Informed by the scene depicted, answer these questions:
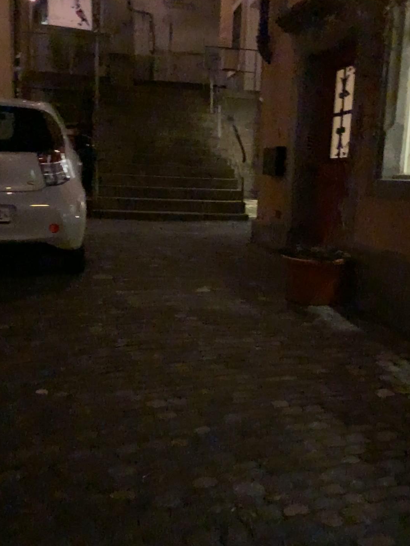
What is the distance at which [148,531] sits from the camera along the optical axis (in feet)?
6.51

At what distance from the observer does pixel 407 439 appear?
2610 mm

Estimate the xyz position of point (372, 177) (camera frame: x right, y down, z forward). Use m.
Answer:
(1.25, -0.70, 4.54)

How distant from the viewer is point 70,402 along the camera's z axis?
2.91m

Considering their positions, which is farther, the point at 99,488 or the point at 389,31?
the point at 389,31

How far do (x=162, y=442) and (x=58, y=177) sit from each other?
2978 millimetres

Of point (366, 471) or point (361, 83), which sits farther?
point (361, 83)

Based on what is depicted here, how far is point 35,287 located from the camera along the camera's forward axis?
15.8 ft

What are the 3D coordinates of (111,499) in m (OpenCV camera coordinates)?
(-0.34, 0.81, 2.15)

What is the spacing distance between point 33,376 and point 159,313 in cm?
125

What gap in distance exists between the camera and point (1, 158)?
479 cm

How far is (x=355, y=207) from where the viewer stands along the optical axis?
4.72 meters

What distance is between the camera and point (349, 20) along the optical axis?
14.0 ft

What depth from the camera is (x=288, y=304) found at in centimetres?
455

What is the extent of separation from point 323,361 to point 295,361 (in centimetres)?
17

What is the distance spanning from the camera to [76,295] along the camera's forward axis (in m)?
4.62

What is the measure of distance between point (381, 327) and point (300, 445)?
1.77 metres

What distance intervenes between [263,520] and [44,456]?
36.6 inches

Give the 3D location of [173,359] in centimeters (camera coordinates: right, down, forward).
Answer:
(-18, 49, 346)

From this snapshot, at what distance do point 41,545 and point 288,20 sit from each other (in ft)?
11.9
